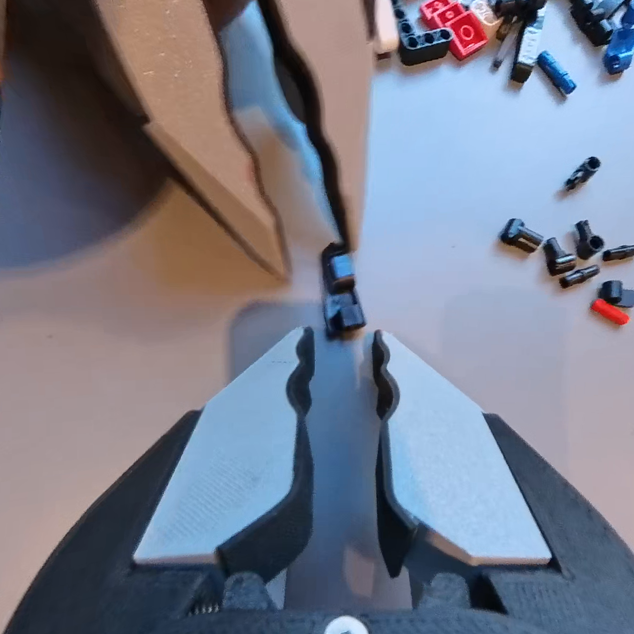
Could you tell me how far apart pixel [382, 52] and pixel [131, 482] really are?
0.203 meters
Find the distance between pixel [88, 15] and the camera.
0.111 meters
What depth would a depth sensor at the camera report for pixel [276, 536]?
0.064 meters
